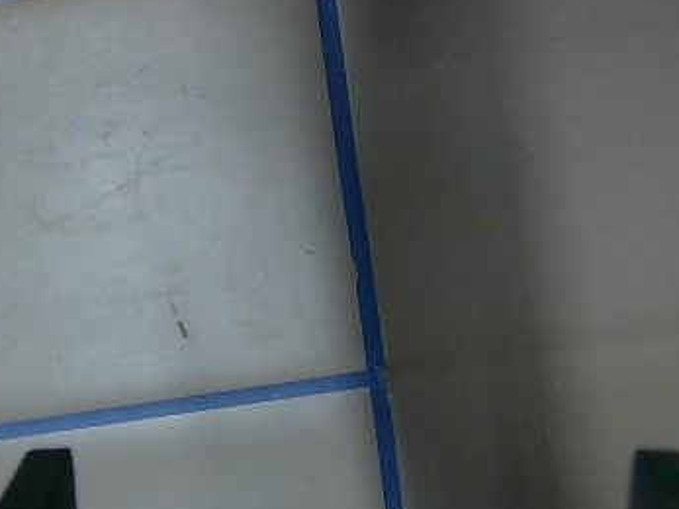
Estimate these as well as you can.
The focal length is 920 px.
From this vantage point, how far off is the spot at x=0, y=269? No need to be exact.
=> 0.50 m
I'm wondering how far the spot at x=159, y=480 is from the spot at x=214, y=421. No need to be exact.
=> 0.05 m
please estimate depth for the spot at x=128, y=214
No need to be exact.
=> 0.49 m
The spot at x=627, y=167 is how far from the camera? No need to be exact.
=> 0.50 m
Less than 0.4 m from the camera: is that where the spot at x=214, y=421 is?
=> No
